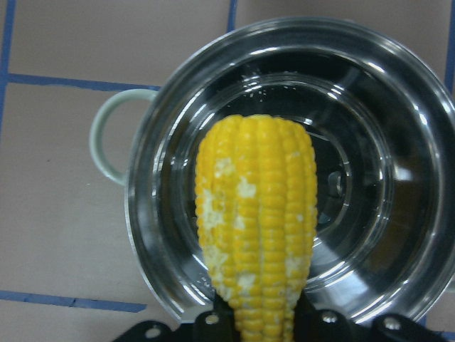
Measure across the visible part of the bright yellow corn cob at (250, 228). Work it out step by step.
Physical size ≈ 4.3 cm
Opposite edges: (198, 228), (314, 228)
Size in the image = 314 − 198 = 116 px
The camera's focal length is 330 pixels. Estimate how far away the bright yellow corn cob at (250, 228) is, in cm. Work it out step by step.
Depth = focal length × physical size / size in the image = 330 × 4.3 / 116 = 12.2 cm
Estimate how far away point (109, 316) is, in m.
0.36
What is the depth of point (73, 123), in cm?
35.9
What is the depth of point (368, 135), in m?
0.29
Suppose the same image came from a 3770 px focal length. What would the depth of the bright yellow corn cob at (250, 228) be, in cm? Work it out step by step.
Depth = focal length × physical size / size in the image = 3770 × 4.3 / 116 = 139.8 cm
